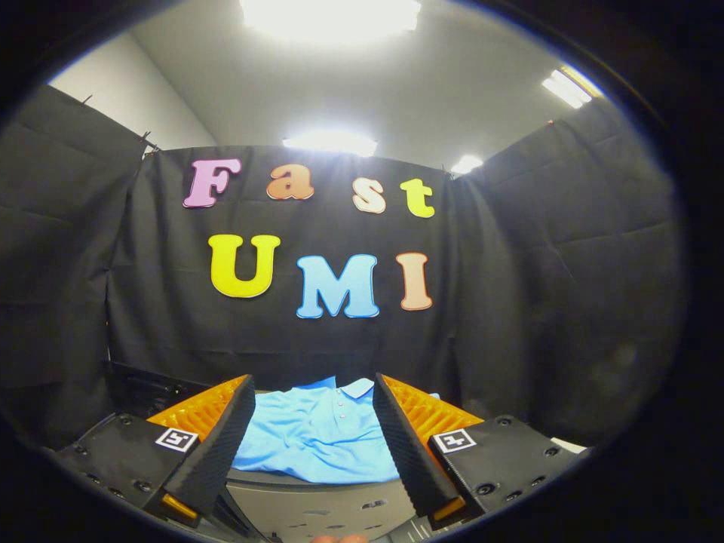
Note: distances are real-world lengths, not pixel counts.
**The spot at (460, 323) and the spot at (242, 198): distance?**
Roughly 127 cm.

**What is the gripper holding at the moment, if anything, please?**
Nothing

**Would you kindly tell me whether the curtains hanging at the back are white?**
No, the curtains at the back are black.

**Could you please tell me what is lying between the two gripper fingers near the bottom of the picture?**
It is a light blue shirt with a collar.

